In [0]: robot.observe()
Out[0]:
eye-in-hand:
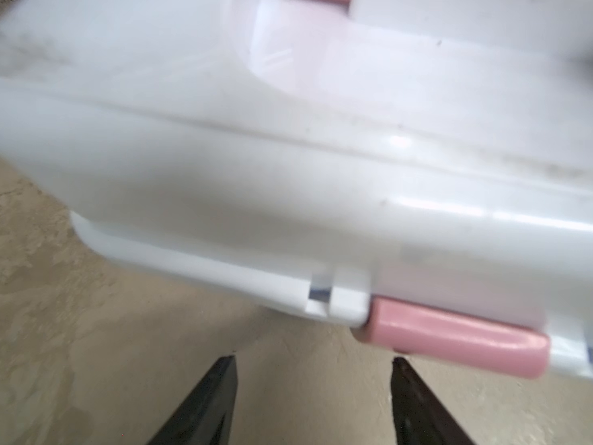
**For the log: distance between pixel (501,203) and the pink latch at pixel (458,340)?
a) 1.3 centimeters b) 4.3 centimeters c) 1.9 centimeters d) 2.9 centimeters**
b) 4.3 centimeters

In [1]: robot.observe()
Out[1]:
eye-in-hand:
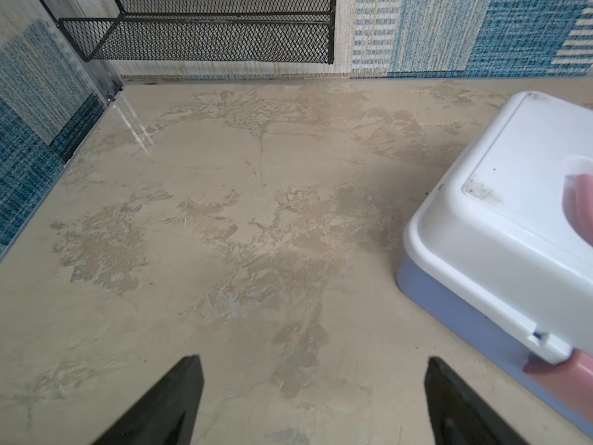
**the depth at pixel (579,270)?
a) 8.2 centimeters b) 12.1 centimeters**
b) 12.1 centimeters

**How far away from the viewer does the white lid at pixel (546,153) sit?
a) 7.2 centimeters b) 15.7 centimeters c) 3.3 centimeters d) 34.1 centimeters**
b) 15.7 centimeters

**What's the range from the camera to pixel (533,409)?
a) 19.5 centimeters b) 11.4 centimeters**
a) 19.5 centimeters

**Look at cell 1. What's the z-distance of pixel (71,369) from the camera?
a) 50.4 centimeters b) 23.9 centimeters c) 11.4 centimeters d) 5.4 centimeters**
b) 23.9 centimeters

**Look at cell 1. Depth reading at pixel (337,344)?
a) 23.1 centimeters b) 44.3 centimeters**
a) 23.1 centimeters

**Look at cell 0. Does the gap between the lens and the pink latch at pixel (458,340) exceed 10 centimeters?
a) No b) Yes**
a) No

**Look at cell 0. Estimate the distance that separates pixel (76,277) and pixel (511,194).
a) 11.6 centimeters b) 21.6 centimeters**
b) 21.6 centimeters

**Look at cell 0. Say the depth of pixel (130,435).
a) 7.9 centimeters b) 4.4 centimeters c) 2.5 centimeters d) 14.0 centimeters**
d) 14.0 centimeters

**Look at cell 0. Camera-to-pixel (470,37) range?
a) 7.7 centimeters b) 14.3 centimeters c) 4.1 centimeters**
a) 7.7 centimeters

